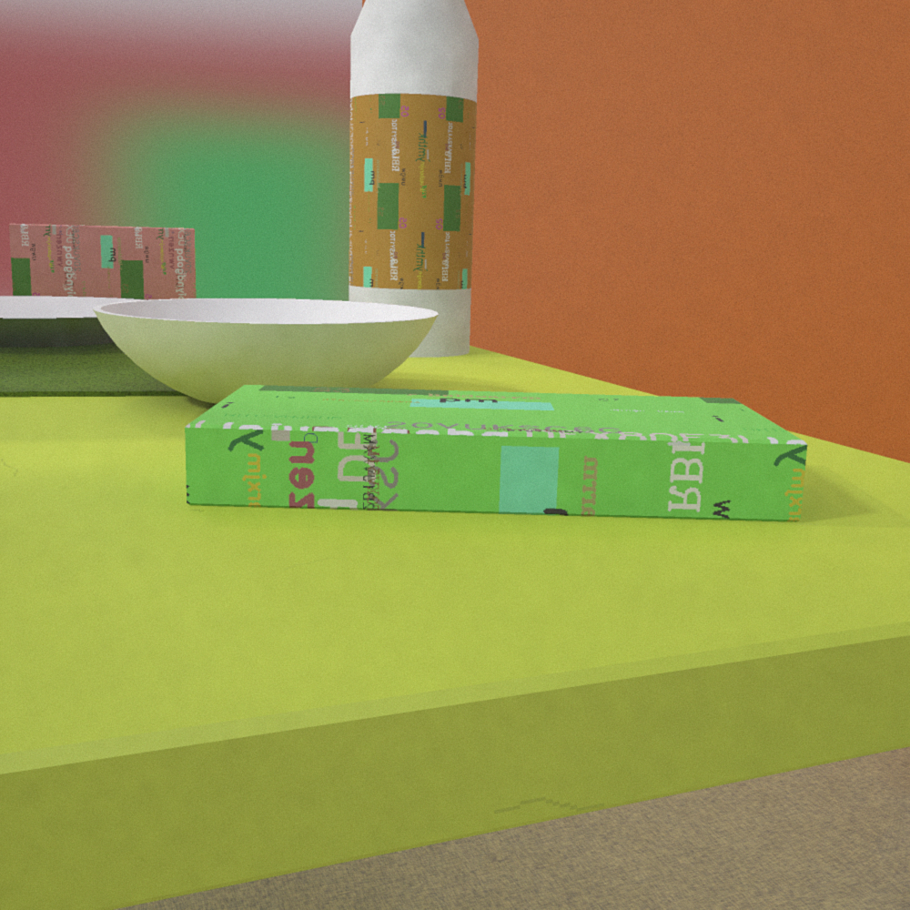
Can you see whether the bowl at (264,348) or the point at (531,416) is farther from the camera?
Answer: bowl at (264,348)
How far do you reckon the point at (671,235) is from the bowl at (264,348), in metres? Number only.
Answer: 3.719
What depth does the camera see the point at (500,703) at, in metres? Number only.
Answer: 0.176
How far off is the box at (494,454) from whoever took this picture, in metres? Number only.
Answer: 0.280
